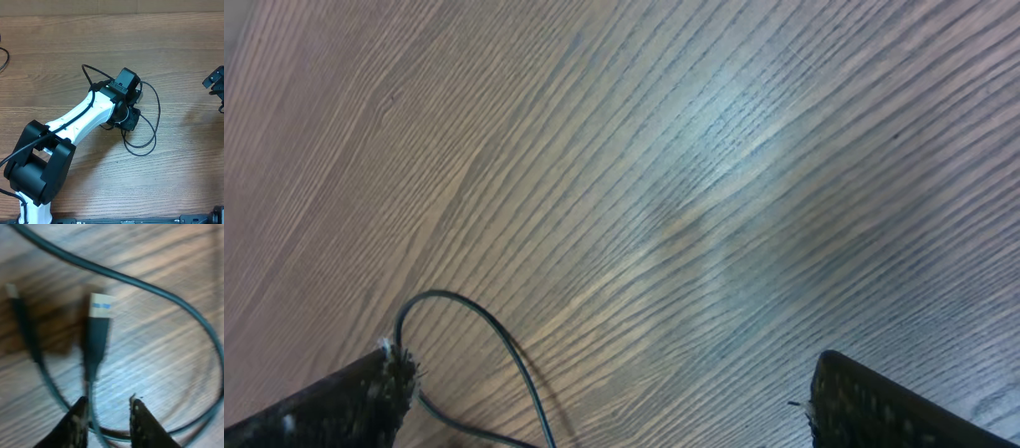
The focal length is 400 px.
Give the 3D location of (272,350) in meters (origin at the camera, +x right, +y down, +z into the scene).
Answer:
(-0.346, 0.128, 0.400)

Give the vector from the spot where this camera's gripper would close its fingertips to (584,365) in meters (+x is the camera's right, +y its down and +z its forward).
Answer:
(-0.023, 0.062, 0.179)

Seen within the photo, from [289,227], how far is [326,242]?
51mm

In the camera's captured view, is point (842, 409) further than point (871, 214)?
No

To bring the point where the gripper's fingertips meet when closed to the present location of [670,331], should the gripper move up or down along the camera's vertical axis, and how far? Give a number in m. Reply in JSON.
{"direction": "down", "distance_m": 0.032}

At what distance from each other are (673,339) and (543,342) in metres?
0.094

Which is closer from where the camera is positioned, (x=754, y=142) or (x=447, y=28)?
(x=754, y=142)

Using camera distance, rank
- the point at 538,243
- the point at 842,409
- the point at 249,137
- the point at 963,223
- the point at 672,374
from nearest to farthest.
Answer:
the point at 842,409, the point at 963,223, the point at 672,374, the point at 538,243, the point at 249,137

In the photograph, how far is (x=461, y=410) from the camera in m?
0.318

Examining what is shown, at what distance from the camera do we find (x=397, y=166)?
1.027 ft

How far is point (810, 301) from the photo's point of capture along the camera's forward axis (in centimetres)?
21.9

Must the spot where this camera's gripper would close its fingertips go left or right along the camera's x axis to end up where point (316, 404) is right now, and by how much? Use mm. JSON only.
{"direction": "left", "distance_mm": 49}

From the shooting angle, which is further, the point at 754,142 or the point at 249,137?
the point at 249,137

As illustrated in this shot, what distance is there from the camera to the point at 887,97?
0.640 feet

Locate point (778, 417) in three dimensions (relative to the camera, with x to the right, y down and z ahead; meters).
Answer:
(0.093, 0.113, 0.232)

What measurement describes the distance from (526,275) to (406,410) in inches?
7.57

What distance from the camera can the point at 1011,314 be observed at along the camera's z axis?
188 mm

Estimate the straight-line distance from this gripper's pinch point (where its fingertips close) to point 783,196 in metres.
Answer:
0.159

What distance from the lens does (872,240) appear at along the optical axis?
205 mm

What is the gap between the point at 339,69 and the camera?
32.4 centimetres

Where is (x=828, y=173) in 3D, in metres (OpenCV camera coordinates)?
(0.109, -0.025, 0.209)

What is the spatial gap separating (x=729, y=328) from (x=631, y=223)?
0.085 meters

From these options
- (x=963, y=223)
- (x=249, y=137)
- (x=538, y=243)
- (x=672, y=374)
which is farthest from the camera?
(x=249, y=137)

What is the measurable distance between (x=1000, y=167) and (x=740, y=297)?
134 millimetres

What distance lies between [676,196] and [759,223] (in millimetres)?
49

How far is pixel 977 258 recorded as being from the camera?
19.0 cm

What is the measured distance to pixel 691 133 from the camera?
23.1cm
